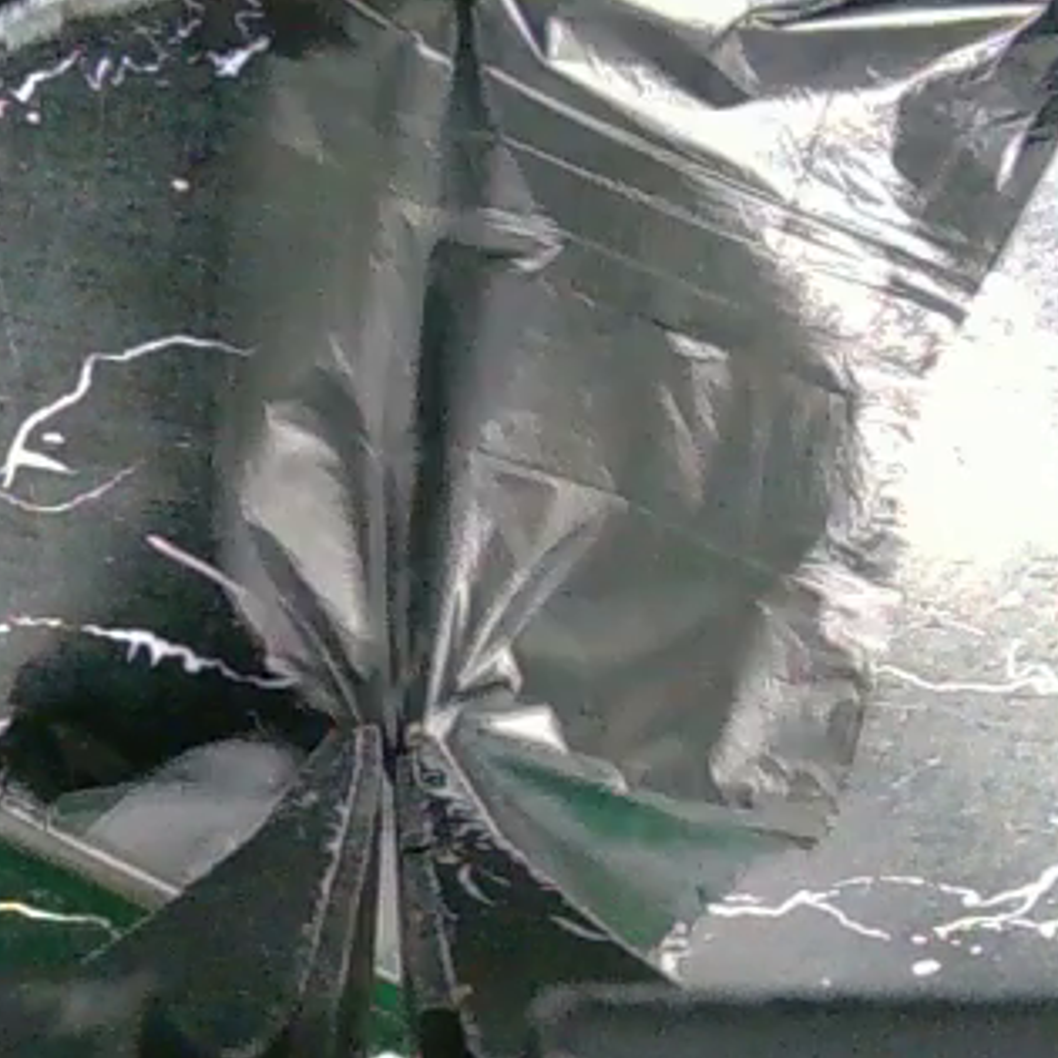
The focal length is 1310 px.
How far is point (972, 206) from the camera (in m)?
0.185
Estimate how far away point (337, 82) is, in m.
0.178
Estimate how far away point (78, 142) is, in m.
0.183
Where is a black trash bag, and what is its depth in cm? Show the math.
Position in the image: (616, 243)
Opposite edges: (260, 122), (929, 366)
Size in pixels = sqrt((929 - 260)**2 + (366 - 122)**2) = 712 px
Real size ~ 10.4 cm
Distance from the camera = focal length * real size / size in pixels = 1310 * 10.4 / 712 = 19.1 cm
